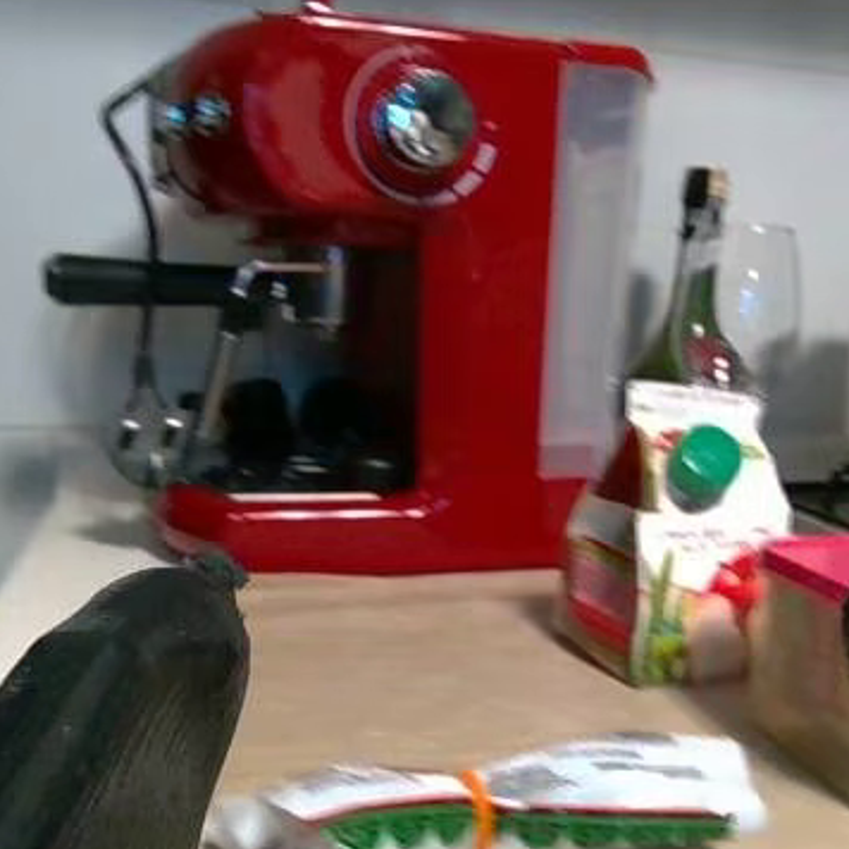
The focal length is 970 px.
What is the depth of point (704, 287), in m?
0.671
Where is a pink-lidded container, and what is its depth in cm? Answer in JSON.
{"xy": [802, 688], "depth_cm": 31.7}
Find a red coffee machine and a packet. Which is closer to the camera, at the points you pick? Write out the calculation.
Red coffee machine: pixel (432, 180), depth ≈ 47.2 cm
Packet: pixel (346, 831), depth ≈ 21.7 cm
Depths: 21.7 < 47.2
Answer: packet
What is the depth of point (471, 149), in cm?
47.4
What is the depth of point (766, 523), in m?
0.392
